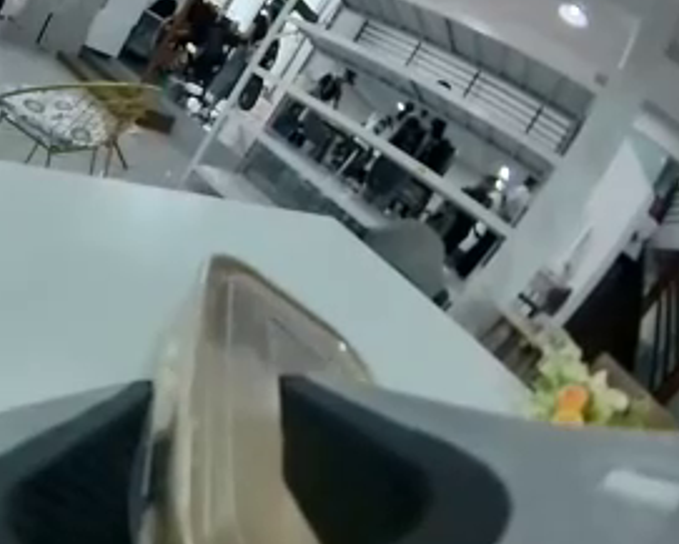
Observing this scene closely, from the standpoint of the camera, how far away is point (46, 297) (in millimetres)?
161

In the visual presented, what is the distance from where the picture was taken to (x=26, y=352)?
0.438 ft

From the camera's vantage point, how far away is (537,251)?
7.760 ft

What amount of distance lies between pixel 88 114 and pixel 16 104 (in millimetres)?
280

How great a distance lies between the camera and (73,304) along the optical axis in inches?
6.84

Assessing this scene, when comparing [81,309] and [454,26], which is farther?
[454,26]

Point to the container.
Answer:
(244, 442)

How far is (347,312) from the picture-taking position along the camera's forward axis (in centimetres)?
42.8

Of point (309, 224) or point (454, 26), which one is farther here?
point (454, 26)

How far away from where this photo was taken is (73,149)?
0.902m

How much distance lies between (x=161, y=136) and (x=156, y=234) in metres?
3.414

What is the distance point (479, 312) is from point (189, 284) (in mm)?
2384

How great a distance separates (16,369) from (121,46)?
5.264 meters

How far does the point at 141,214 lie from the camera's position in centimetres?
29.0

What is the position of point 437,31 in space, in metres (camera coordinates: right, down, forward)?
(0.736, -1.523, 2.278)

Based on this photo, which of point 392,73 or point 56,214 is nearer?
point 56,214

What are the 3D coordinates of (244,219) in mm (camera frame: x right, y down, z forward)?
(-112, -62, 445)

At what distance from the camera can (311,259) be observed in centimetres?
49.1
